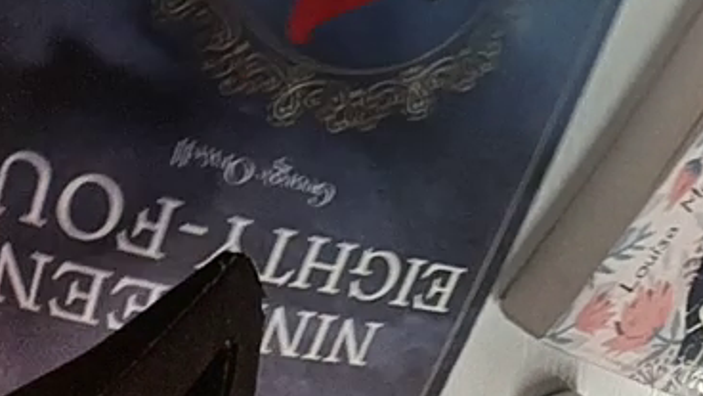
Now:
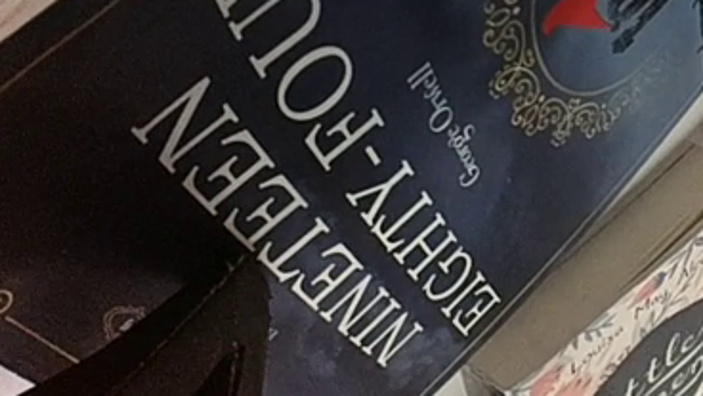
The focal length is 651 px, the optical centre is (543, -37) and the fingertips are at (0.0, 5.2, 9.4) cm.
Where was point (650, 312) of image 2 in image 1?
out of view
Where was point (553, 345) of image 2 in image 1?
[577, 280]
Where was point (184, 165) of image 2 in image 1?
[42, 302]
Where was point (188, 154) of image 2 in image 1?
[38, 294]
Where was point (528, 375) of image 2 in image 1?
[559, 318]
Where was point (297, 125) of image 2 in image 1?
[102, 241]
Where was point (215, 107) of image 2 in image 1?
[28, 258]
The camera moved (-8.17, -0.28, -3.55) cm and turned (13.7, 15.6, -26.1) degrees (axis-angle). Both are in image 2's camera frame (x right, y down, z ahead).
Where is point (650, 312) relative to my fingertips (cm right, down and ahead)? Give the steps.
Same point in image 1: out of view, so can't triangulate
Depth by eye ≈ 20.6 cm
Right of the camera ≈ 3.8 cm
Down from the camera ≈ 12.4 cm
From the fingertips = (right, down, depth) − fingertips = (3.8, 12.4, 20.6) − (0.0, 5.2, 9.4) = (3.8, 7.2, 11.2) cm
Between the fingers? no
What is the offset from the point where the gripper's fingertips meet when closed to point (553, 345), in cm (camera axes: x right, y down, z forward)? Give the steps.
Same point in image 1: (577, 280)
Lens distortion: noticeable, but triangulation still works here
Corrected for the turn = (577, 280) rotated by (-13.7, -15.6, 26.1) degrees = (173, 458)
Shift in x = 173 − 553 = -380 px
Pixels from centre = 173 − 543 = -370 px
Depth = (focal length × move right − pixels from centre × move ahead) ÷ shift = (651 × (-8.17) − (-370) × (-3.55)) ÷ (-380) = (-5318.67 − 1313.5) ÷ (-380) = -6632.17 ÷ (-380) = 17.5 cm
Right of the camera ≈ 0.3 cm
Down from the camera ≈ 11.6 cm
From the fingertips = (right, down, depth) − fingertips = (0.3, 11.6, 17.5) − (0.0, 5.2, 9.4) = (0.3, 6.4, 8.1) cm
Between the fingers? no
